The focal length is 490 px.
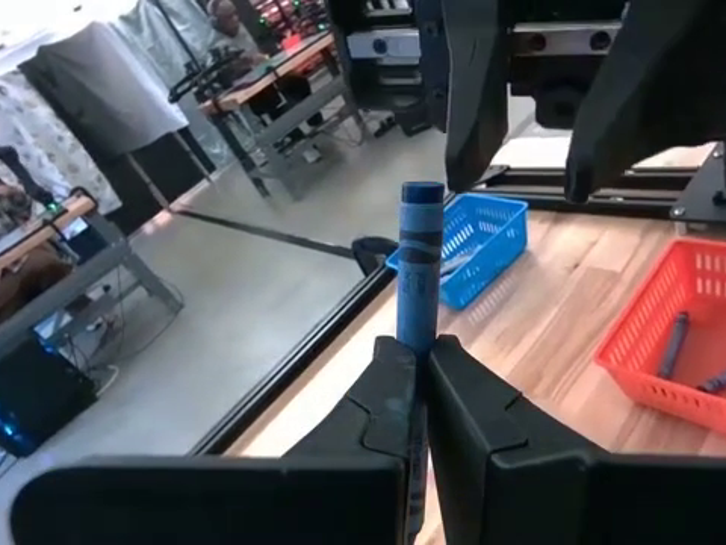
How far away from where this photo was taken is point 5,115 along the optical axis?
146.32 inches

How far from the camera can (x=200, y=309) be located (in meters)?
3.075

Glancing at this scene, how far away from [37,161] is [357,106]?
4327mm

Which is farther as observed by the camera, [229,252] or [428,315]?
[229,252]

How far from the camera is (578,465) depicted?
1.63 inches

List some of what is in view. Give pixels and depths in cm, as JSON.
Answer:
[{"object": "blue crayon", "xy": [418, 265], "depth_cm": 9.4}]

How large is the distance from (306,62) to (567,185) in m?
3.822

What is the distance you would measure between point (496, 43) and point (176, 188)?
531.3 centimetres

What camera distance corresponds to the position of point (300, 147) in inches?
154.13

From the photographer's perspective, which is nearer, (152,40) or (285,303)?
(285,303)

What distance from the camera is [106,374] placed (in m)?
2.934

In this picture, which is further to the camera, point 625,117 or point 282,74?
point 282,74

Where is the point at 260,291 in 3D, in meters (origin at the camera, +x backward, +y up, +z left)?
(-2.878, -0.111, 0.594)

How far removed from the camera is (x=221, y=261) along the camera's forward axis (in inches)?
138.32

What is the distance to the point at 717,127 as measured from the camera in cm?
14.5

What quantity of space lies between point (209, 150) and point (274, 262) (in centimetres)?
239.2

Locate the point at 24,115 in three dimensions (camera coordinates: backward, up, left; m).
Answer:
(-3.780, 1.198, 2.585)

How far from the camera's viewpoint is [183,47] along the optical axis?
4057 millimetres
